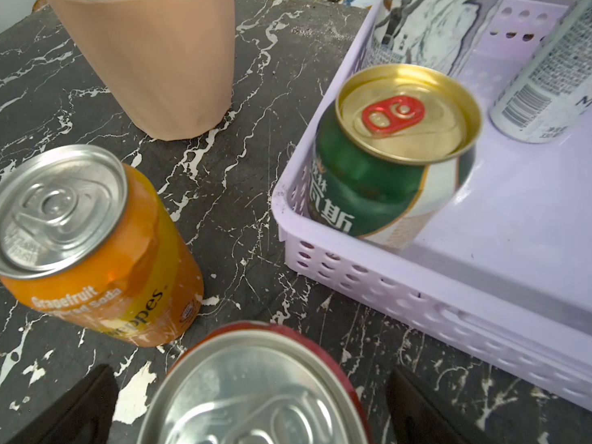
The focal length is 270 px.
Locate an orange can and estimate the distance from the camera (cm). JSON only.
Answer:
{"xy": [93, 245], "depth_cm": 8.3}

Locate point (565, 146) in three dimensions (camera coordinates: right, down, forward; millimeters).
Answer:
(234, -62, 285)

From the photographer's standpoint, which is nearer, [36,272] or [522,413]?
[36,272]

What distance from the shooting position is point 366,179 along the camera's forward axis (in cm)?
11.5

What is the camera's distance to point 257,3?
40.2 cm

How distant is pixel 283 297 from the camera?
0.197 metres

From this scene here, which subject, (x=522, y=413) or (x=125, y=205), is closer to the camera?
(x=125, y=205)

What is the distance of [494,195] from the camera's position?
0.253m

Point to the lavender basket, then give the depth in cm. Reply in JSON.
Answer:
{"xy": [531, 237], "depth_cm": 23.5}

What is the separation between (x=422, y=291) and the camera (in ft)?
0.442

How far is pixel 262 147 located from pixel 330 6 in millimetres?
269

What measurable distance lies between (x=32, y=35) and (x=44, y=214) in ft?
1.555

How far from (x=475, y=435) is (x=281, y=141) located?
23.8 cm

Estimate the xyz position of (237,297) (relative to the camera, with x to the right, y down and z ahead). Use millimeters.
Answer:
(-44, 52, 193)

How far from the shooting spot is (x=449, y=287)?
13.2 centimetres

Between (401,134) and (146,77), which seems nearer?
(401,134)

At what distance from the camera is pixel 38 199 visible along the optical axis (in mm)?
89

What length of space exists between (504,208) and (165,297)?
0.857 ft

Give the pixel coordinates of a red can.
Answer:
[253, 400]

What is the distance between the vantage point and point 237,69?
32.1cm
